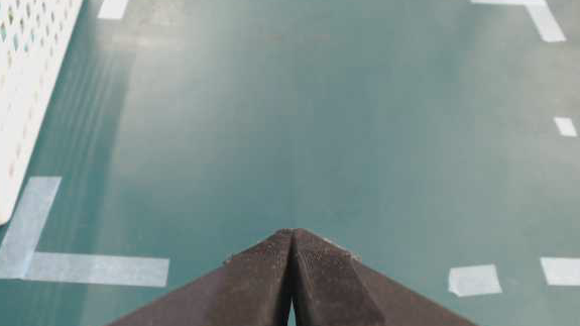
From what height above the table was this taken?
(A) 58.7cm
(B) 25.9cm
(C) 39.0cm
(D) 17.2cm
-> B
